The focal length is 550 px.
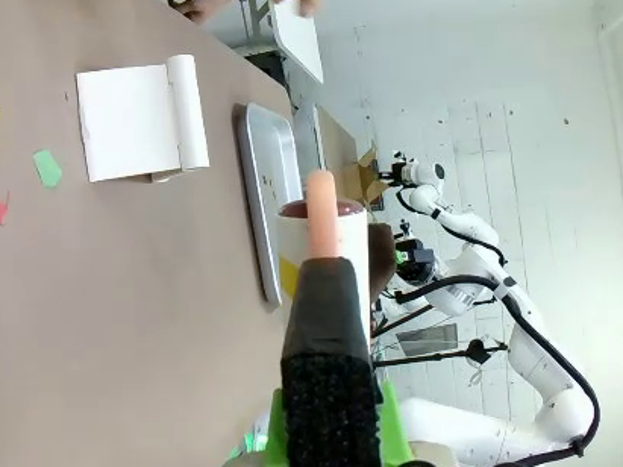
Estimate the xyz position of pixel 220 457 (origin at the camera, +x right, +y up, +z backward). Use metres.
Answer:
(-0.117, -0.283, -0.650)

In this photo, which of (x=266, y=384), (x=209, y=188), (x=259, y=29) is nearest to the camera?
(x=209, y=188)

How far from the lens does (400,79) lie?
4059mm

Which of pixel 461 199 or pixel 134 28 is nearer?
pixel 134 28

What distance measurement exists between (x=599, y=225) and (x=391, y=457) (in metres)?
4.136

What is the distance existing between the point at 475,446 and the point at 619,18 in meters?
3.201

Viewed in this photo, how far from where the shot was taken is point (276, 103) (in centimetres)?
117.5

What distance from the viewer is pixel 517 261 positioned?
12.817 ft

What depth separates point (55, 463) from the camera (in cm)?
35.9

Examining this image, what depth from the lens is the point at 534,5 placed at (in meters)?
3.500

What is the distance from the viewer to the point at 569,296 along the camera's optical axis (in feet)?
12.417

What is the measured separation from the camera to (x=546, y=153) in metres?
3.768

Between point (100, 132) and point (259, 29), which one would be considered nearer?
point (100, 132)

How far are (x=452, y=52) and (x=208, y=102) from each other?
3.559m

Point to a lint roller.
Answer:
(329, 229)

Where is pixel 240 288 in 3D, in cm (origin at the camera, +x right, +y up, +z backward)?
(-10.7, -8.2, -81.1)

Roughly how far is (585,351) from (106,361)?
408.8 centimetres

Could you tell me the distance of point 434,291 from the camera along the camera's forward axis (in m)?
1.244
